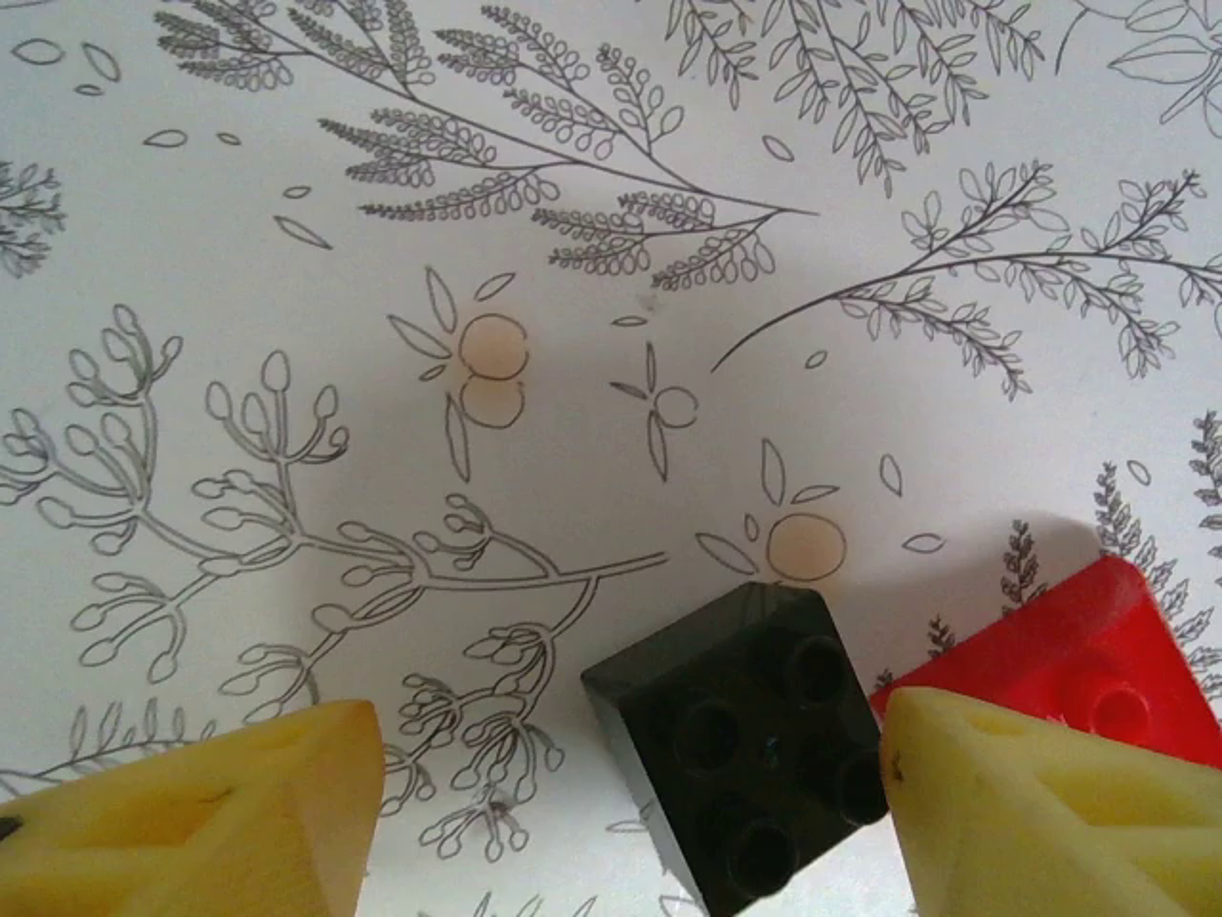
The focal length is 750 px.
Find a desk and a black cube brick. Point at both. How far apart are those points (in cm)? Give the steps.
Desk: pixel (573, 230), depth ≈ 11.5 cm
Black cube brick: pixel (737, 765), depth ≈ 9.7 cm
Difference across the image ≈ 7.9 cm
Depth difference = 11.5 − 9.7 = 1.8 cm
Straight-line distance = √(difference across the image² + depth difference²) = √(7.9² + 1.8²) = 8.1 cm
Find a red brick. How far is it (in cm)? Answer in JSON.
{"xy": [1098, 639], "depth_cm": 10.5}
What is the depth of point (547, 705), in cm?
11.5
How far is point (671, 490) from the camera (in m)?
0.117
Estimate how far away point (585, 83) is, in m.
0.115
